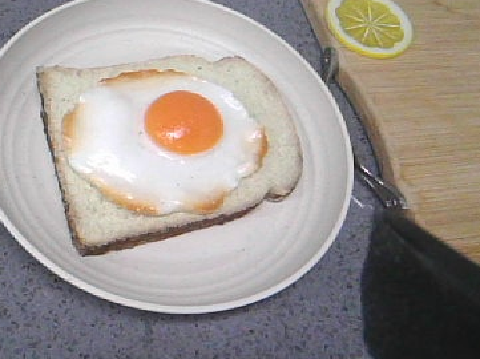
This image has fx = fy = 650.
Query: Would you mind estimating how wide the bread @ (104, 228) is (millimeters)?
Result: 133
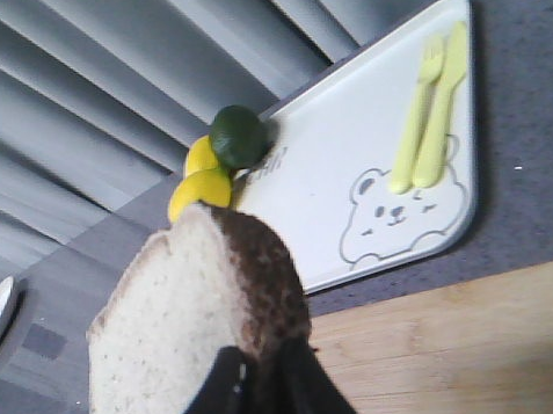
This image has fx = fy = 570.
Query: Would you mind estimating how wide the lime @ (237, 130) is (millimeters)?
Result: 62
